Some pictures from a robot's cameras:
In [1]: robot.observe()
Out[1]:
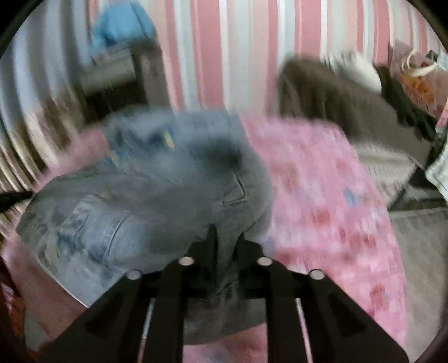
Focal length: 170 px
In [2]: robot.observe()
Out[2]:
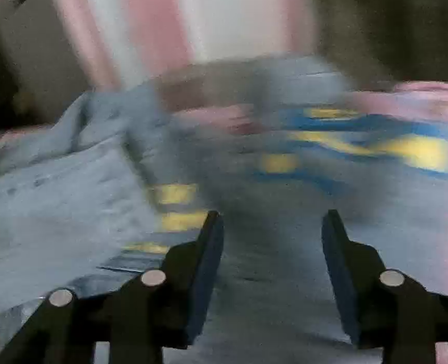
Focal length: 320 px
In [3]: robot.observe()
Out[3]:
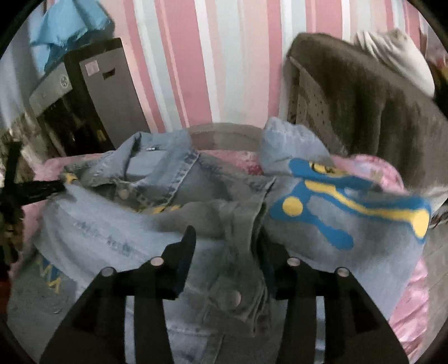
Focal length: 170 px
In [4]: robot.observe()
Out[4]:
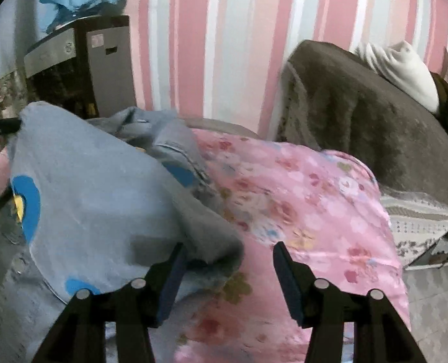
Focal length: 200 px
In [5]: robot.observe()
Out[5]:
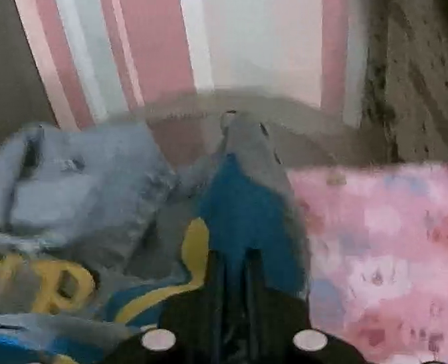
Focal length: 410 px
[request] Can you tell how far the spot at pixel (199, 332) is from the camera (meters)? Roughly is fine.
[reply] Roughly 0.08 meters.
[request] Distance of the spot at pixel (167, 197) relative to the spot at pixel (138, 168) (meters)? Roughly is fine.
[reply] Just about 0.03 meters.
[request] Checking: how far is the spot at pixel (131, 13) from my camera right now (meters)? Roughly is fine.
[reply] It's about 0.67 meters away.
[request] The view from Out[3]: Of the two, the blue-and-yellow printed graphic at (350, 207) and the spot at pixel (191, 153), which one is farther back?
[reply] The spot at pixel (191, 153) is further.
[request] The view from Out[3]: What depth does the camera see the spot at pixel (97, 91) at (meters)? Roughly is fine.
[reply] Depth: 0.39 meters.
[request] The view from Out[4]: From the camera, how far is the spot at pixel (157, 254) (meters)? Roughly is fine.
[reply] Roughly 0.13 meters from the viewpoint.
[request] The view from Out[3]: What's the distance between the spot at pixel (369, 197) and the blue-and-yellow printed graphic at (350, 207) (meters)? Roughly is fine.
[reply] approx 0.02 meters
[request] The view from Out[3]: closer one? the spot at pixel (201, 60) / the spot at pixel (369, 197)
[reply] The spot at pixel (369, 197), I think.
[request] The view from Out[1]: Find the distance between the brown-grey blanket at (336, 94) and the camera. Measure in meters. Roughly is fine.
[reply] It's 0.38 meters away.
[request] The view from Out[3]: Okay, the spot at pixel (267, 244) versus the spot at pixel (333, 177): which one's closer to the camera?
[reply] Closer: the spot at pixel (267, 244)
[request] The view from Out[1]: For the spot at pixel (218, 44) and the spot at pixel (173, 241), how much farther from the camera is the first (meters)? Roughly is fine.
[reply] Roughly 0.48 meters.
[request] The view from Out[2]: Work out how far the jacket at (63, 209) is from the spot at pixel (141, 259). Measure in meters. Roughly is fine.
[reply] Around 0.09 meters, point to point.
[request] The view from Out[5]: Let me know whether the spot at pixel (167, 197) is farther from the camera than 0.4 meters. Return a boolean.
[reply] False
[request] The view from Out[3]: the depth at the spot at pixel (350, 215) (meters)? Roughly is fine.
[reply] Maybe 0.10 meters.
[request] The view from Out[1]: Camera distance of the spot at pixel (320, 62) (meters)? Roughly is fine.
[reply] I'd estimate 0.62 meters.
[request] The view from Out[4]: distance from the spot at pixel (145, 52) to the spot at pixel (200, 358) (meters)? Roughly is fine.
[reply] ~0.91 meters
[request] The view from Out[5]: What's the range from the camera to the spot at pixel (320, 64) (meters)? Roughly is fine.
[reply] I'd say 0.71 meters.
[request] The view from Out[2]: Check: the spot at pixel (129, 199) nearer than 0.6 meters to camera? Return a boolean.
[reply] True
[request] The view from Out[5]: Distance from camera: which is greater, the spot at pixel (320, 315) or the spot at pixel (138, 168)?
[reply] I think the spot at pixel (138, 168).
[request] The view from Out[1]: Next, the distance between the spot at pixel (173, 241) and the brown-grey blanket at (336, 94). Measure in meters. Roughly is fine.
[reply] They're about 0.54 meters apart.
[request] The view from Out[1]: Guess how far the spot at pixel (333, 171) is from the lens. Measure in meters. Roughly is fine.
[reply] Roughly 0.32 meters.
